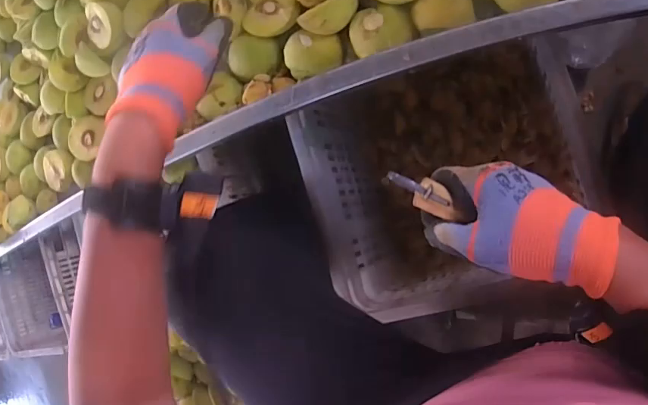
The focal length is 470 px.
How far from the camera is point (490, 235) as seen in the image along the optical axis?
29.6 cm

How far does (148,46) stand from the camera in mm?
335

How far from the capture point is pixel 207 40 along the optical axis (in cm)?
34.9

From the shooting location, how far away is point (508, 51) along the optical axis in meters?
0.692

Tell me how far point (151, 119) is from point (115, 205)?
6.5 centimetres

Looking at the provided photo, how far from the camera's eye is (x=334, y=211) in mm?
639

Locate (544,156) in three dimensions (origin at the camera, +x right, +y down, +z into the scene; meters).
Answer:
(0.359, -0.086, 0.707)

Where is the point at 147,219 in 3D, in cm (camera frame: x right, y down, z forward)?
(-12.6, 0.9, 31.8)

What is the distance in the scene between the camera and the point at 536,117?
0.700 meters

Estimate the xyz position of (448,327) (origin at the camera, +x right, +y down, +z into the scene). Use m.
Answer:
(0.234, 0.229, 0.826)

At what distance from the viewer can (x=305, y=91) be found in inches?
16.29

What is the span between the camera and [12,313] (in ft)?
3.683

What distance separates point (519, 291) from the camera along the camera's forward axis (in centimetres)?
53.5
